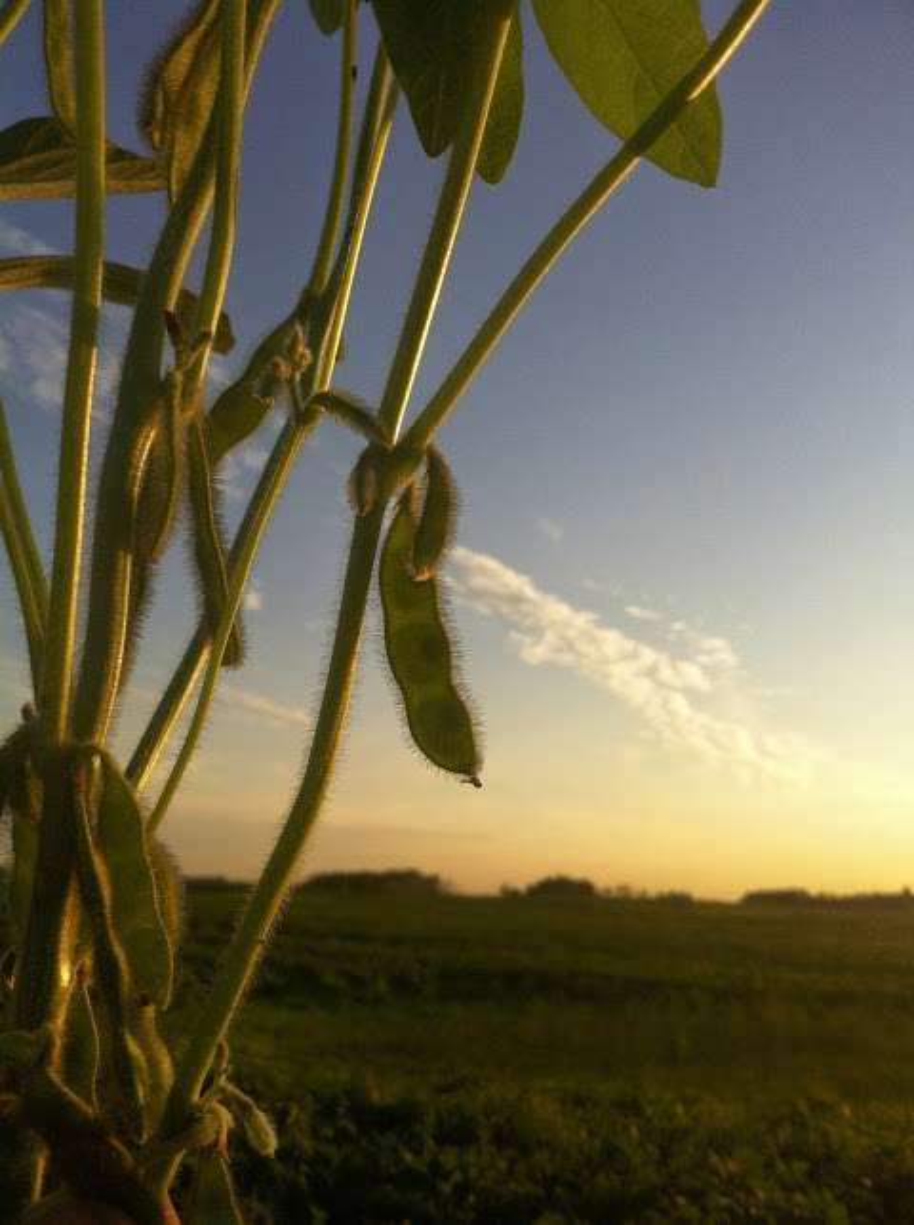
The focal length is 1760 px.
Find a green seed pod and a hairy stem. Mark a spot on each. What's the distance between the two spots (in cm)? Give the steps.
Green seed pod: at (109, 972), depth ≈ 24.7 cm
Hairy stem: at (337, 665), depth ≈ 26.1 cm
Difference across the image ≈ 5.3 cm
Depth difference = 26.1 - 24.7 = 1.4 cm
Distance = √(difference across the image² + depth difference²) = √(5.3² + 1.4²) = 5.5 cm
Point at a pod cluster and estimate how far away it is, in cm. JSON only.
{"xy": [425, 625], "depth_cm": 28.0}
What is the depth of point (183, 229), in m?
0.28
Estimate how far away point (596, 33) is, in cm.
31.8
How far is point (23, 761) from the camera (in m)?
0.26
